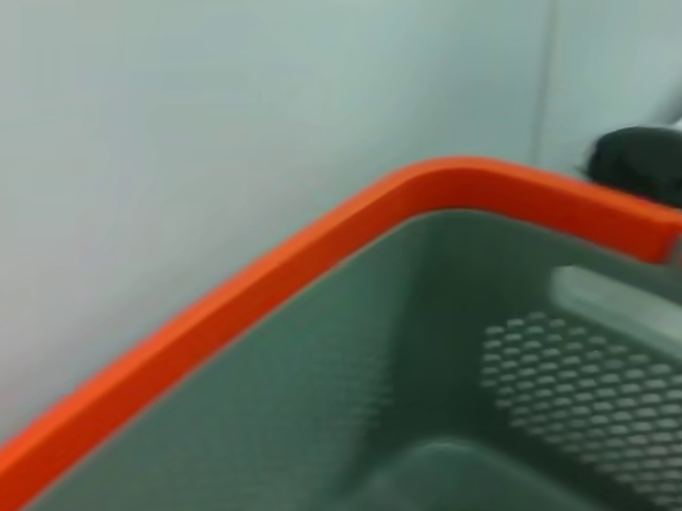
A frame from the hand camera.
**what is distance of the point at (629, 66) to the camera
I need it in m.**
0.608 m.

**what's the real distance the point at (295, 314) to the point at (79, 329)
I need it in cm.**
8.9 cm.

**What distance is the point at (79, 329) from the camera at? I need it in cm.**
33.6 cm.

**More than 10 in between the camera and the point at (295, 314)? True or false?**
True.

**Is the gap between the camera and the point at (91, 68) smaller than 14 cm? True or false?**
False.

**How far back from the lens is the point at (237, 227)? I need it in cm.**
37.6 cm.

